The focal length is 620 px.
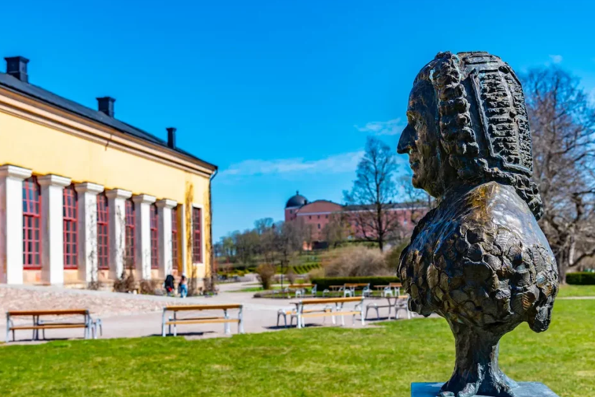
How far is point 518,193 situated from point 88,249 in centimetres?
3147

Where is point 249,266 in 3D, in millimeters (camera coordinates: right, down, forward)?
(-6002, 8556, 77573)

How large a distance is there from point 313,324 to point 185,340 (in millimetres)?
4663

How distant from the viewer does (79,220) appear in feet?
107

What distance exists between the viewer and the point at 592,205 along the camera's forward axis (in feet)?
112

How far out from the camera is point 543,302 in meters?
3.00

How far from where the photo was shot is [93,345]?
494 inches

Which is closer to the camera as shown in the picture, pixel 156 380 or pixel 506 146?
pixel 506 146

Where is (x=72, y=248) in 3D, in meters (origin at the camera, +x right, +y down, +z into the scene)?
(-11.61, 2.58, 32.19)

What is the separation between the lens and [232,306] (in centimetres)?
1479

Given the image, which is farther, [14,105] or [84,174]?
[84,174]

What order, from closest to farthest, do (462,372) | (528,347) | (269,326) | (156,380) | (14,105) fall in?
(462,372) → (156,380) → (528,347) → (269,326) → (14,105)

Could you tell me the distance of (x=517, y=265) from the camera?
2.88 m

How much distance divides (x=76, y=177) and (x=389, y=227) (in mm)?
27915

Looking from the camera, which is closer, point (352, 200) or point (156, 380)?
point (156, 380)

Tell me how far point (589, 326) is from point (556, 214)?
21.1 m

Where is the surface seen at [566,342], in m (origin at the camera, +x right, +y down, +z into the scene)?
(4.91, 2.64, 11.26)

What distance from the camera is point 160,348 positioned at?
1203 centimetres

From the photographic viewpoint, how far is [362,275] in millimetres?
38578

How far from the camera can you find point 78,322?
18.1 meters

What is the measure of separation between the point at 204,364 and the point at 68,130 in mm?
24697

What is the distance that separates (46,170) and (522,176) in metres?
29.9

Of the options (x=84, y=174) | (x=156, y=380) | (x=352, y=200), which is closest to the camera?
(x=156, y=380)
